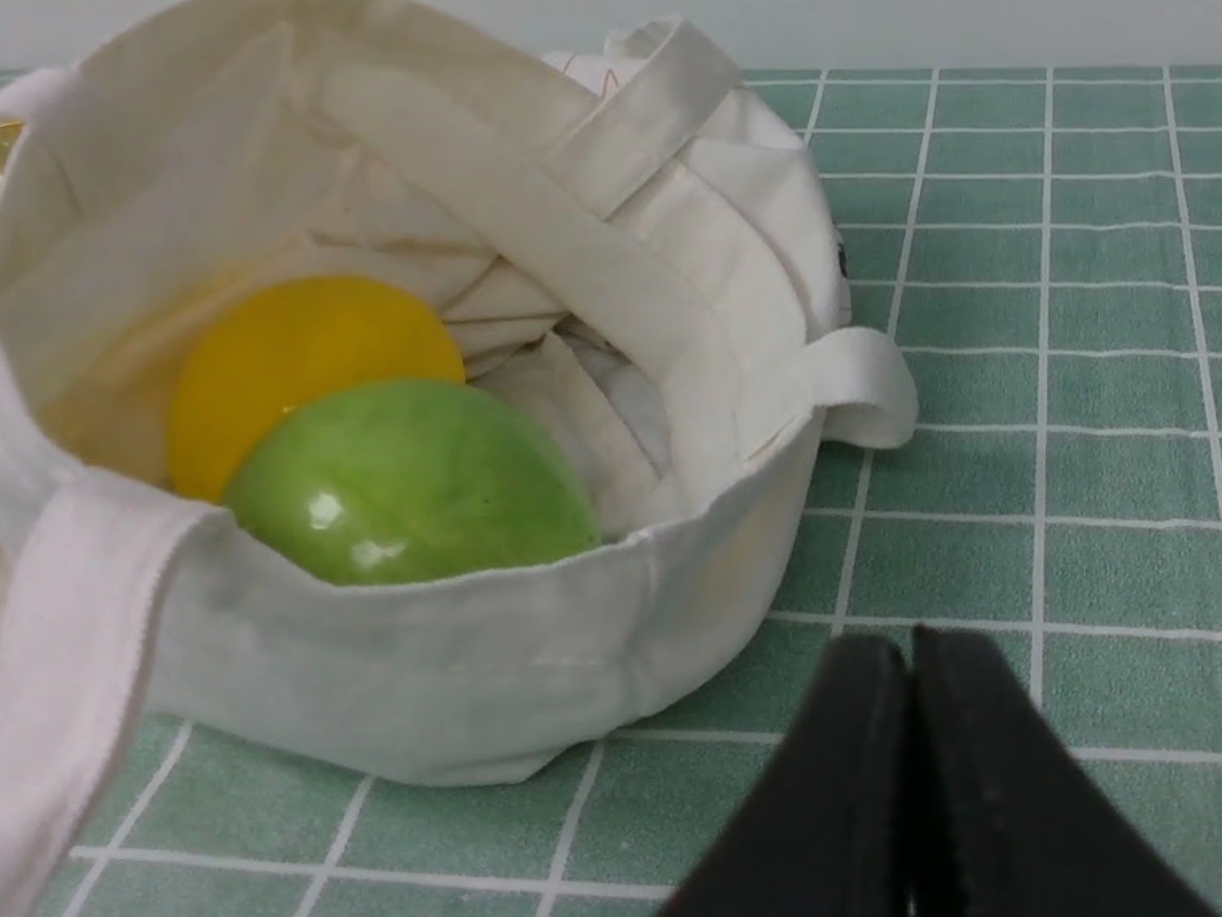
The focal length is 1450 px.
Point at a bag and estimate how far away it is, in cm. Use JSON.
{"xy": [297, 132], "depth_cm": 35.3}
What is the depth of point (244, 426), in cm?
31.6
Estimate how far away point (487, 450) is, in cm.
28.7
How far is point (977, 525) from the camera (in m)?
0.35
